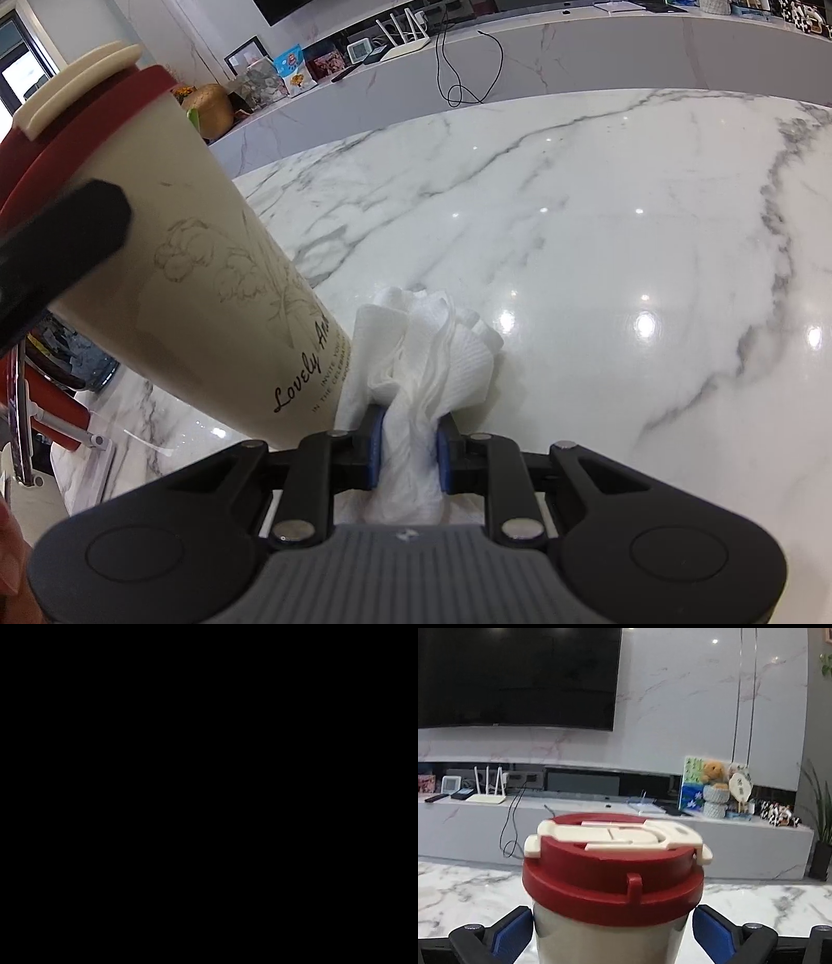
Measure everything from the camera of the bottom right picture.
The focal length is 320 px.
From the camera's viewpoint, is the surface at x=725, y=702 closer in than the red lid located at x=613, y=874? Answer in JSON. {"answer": false}
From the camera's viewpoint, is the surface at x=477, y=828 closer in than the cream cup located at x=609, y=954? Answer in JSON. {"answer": false}
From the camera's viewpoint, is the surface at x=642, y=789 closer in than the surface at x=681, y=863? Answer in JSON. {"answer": false}
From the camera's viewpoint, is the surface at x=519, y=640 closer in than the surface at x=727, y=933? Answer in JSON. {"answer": false}
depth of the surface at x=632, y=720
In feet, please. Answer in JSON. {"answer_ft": 5.3}
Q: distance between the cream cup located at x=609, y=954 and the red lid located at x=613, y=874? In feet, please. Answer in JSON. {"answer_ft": 0.1}
